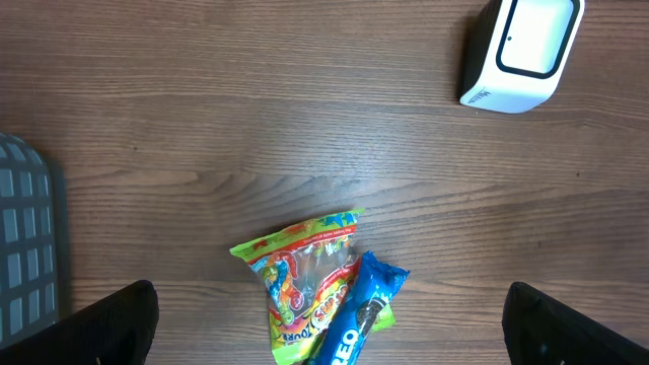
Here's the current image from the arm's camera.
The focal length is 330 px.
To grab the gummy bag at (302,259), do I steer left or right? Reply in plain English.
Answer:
The lateral correction needed for the gummy bag at (302,259) is to the left.
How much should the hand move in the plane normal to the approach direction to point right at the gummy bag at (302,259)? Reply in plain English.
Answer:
The in-plane displacement from the gripper axis to the gummy bag at (302,259) amounts to 0.9 inches left and 5.5 inches down.
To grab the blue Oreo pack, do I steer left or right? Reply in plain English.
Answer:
The lateral correction needed for the blue Oreo pack is to the right.
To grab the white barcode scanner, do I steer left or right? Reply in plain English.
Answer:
The lateral correction needed for the white barcode scanner is to the right.
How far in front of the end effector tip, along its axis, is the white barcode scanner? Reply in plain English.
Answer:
Along where the gripper points, the separation between its tips and the white barcode scanner is 11.9 inches.
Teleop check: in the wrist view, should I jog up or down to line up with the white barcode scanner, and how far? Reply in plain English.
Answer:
Aligning the fingers with the white barcode scanner, as seen in the wrist camera, takes a vertical move of 2.2 inches up.
